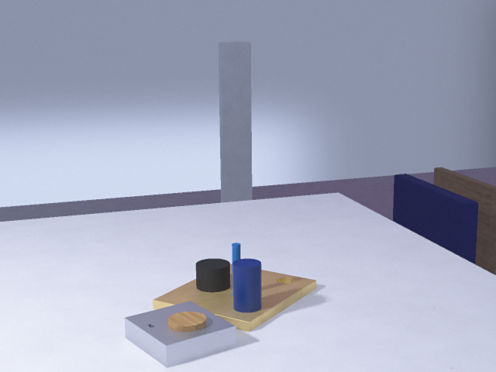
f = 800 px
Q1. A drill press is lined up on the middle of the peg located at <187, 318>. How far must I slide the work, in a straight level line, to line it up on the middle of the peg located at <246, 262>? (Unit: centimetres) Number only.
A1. 10

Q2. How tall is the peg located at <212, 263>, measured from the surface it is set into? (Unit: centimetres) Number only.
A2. 3

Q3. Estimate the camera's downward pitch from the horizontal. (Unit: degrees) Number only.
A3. 13

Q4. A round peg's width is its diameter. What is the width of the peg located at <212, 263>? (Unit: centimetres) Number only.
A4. 4

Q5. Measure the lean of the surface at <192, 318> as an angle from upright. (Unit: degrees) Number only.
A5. 90

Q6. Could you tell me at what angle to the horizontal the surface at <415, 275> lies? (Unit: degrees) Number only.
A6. 0

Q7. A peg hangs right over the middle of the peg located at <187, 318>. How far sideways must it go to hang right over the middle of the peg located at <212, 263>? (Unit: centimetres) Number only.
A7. 16

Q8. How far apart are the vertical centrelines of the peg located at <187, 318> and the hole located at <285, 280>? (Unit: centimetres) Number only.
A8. 21

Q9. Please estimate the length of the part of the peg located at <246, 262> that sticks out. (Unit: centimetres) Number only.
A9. 6

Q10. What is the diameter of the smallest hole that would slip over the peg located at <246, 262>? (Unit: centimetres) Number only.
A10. 3

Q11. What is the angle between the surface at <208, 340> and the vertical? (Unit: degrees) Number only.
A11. 0

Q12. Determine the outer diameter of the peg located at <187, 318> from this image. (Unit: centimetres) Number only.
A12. 4

